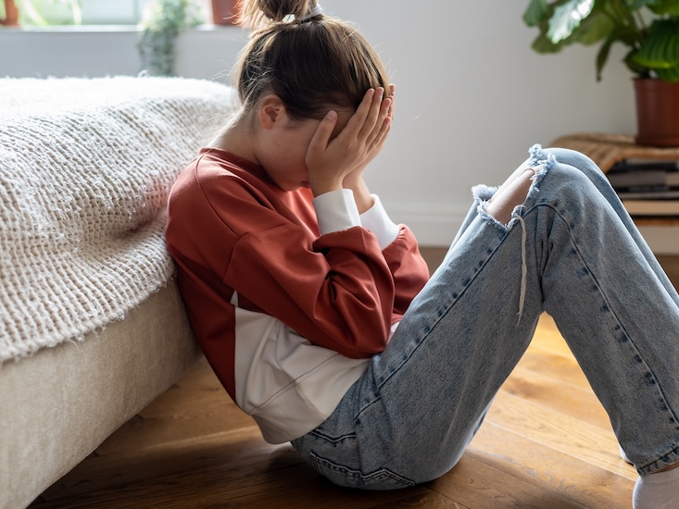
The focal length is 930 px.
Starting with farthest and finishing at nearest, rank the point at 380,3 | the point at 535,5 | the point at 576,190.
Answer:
1. the point at 380,3
2. the point at 535,5
3. the point at 576,190

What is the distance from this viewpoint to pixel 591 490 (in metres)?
1.18

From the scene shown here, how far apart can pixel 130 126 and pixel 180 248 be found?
0.23 metres

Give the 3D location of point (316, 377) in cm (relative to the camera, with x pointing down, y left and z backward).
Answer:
(14, 3, -108)

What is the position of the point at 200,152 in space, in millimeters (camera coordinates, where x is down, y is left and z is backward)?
(-127, 173, -1163)

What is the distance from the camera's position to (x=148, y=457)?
134 centimetres

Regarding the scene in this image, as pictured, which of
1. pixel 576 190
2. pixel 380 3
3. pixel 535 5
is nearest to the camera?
pixel 576 190

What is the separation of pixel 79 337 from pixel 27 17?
8.48 feet

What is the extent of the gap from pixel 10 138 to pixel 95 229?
0.14 metres

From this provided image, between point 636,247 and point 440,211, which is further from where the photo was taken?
point 440,211

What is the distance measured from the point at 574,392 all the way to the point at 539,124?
1.46 m

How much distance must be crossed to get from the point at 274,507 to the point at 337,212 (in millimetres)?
378

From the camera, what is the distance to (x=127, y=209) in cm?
113

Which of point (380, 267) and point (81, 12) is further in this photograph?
point (81, 12)

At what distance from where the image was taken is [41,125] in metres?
1.05

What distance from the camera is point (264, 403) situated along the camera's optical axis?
3.60 ft

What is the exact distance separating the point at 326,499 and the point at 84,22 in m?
2.47

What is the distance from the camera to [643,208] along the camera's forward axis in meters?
2.35

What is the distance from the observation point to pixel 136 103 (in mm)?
1330

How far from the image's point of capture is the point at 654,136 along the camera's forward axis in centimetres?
241

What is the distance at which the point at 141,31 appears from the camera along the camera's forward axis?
9.73 ft

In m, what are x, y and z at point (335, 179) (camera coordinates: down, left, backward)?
(-0.09, 0.00, -1.11)
